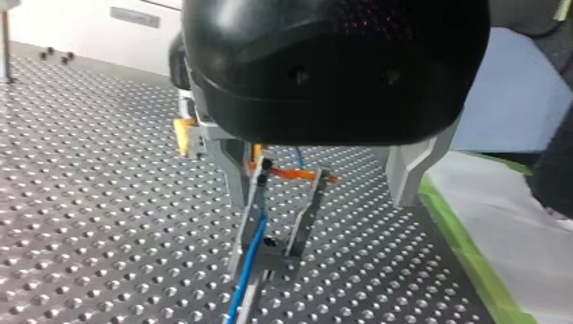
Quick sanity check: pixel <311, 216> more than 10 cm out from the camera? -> Yes
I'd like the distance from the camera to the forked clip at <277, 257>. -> Approximately 18 cm
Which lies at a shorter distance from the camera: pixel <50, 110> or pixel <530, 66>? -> Pixel <50, 110>
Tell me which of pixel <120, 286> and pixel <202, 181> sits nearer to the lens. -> Pixel <120, 286>
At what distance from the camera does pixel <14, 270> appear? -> Approximately 28 cm
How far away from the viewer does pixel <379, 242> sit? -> Approximately 44 cm
